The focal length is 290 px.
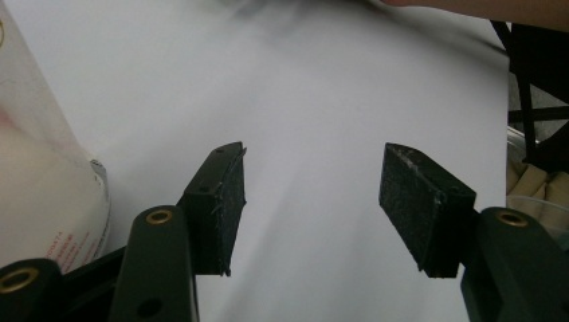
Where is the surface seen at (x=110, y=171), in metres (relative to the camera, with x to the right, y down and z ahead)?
(-0.108, 0.007, 0.181)

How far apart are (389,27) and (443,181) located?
0.287 m

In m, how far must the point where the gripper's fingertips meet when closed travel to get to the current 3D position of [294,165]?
0.097

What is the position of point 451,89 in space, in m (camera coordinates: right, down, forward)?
(0.166, -0.070, 0.285)

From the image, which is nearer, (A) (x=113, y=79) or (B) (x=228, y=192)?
(B) (x=228, y=192)

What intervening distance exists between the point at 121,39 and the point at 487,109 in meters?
0.338

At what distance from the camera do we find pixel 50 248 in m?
0.099

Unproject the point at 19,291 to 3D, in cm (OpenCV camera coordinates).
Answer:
(-4.7, 2.3, 5.2)

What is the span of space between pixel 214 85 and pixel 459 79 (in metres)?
0.245

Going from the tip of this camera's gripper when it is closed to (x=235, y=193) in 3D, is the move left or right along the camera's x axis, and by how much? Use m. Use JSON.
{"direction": "left", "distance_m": 0.026}

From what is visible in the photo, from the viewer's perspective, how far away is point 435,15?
33.6 centimetres

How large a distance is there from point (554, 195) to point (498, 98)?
0.116 metres

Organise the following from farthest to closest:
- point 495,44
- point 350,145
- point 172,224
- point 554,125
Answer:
point 554,125 > point 495,44 > point 350,145 > point 172,224

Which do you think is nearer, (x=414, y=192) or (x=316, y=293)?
(x=414, y=192)

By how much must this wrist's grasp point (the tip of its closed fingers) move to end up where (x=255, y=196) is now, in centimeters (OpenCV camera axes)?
(-2.9, 1.7, 8.0)

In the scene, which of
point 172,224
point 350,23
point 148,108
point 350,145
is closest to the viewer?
point 172,224

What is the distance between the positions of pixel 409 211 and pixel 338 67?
0.207 metres

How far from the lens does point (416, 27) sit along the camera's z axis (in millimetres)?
320

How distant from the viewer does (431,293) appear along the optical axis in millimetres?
187

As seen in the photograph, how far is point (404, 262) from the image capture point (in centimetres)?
19.3

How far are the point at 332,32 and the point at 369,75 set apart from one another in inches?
2.37

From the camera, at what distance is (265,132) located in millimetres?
217

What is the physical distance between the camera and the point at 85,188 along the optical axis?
113mm

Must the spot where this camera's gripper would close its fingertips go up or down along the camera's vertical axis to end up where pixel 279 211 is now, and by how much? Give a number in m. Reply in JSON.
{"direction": "down", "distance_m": 0.027}

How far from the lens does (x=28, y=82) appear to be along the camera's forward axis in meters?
0.088

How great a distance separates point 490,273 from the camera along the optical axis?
6.2 cm

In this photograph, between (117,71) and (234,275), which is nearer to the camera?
(234,275)
